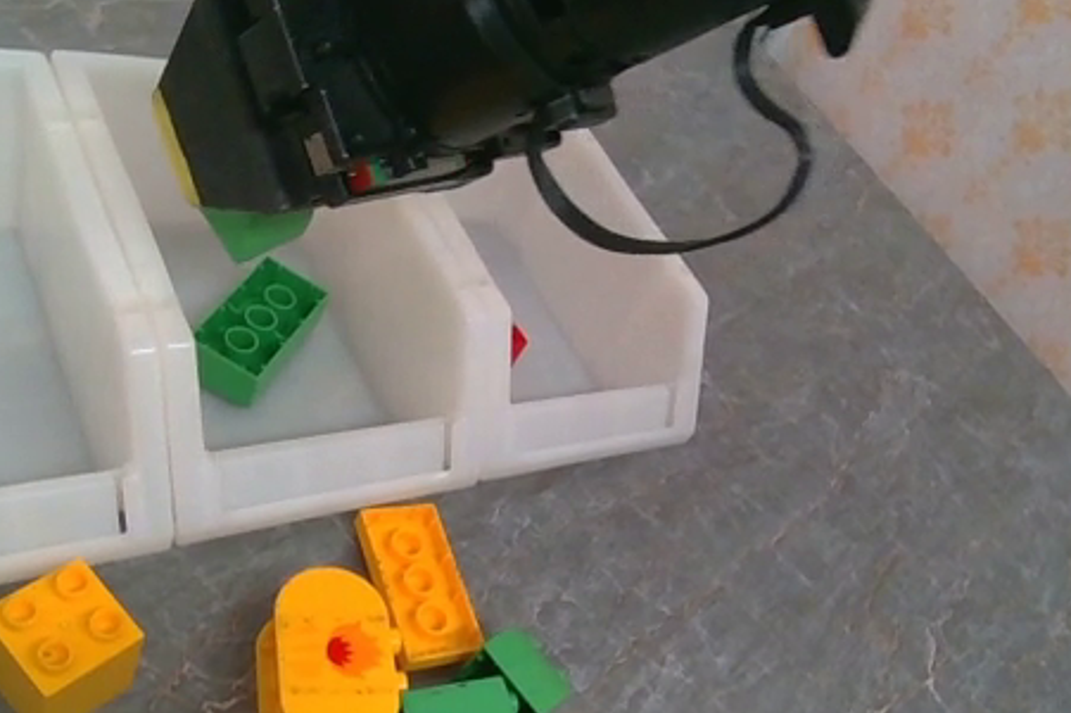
nearer to lens (the yellow brick at (58, 640) / the green lego at (274, 307)) = the yellow brick
